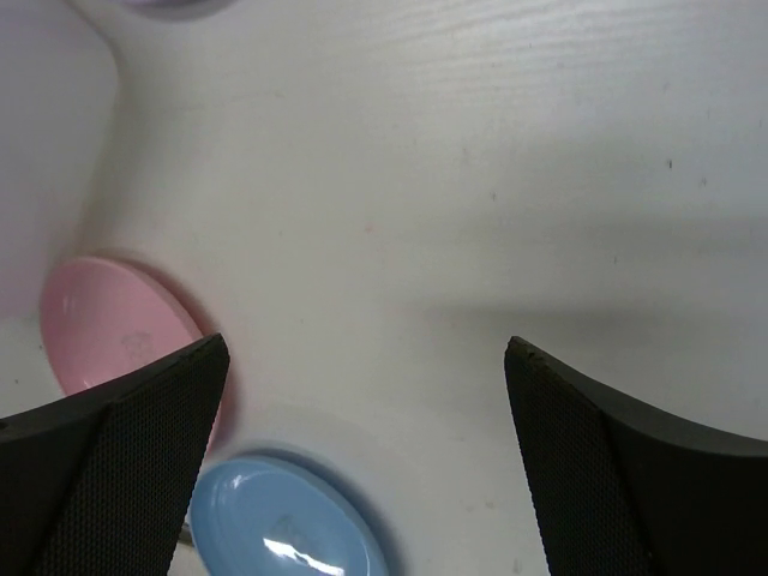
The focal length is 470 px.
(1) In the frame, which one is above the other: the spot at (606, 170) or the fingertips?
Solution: the spot at (606, 170)
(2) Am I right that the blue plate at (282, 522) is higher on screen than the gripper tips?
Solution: no
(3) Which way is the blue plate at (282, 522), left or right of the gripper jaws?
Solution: left
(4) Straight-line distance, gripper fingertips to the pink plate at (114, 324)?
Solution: 347 millimetres
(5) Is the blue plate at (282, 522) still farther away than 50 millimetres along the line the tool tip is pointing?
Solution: no
